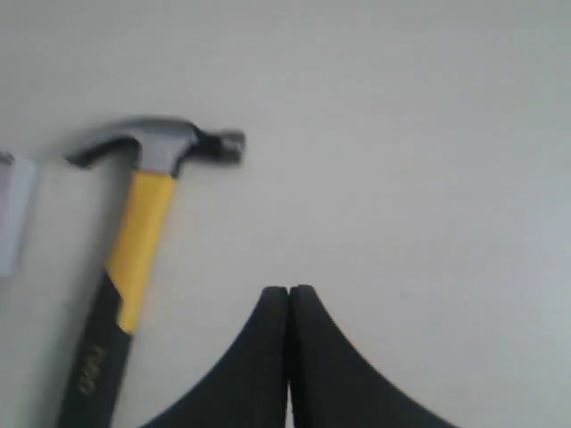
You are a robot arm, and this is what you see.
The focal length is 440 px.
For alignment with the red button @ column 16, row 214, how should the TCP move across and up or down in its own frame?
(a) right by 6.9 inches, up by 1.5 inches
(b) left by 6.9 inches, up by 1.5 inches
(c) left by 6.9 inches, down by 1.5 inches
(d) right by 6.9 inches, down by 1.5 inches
(c)
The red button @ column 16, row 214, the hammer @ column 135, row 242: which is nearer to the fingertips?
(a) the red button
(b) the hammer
(b)
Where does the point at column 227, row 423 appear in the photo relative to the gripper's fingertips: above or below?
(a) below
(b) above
(a)
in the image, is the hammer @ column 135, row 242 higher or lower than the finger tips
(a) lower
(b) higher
(b)
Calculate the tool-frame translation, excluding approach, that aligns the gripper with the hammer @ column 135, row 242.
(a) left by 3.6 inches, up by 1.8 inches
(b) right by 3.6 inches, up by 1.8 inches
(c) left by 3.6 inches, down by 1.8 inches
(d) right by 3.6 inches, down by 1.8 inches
(c)
